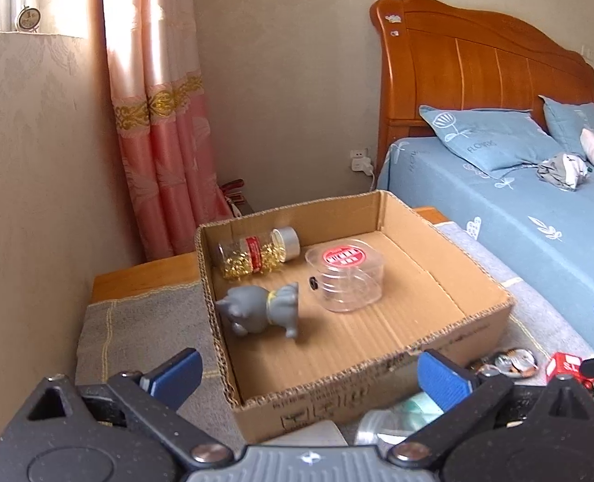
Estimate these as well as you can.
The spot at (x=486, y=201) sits 84.6 cm from the camera.
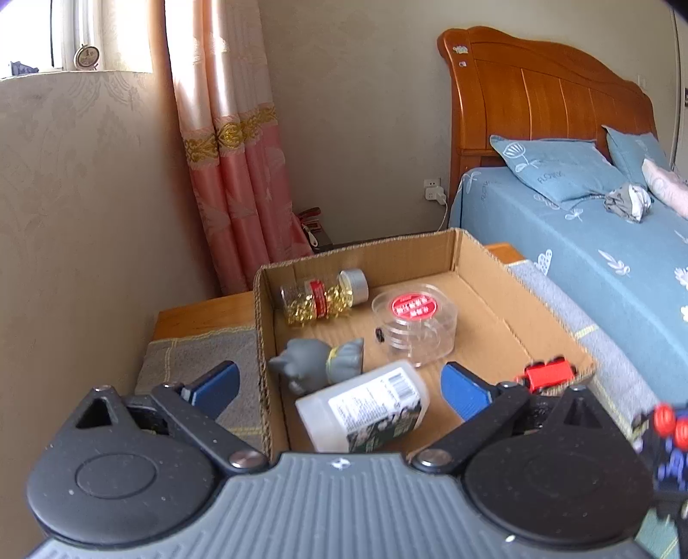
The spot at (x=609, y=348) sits 28.2 cm from the camera.
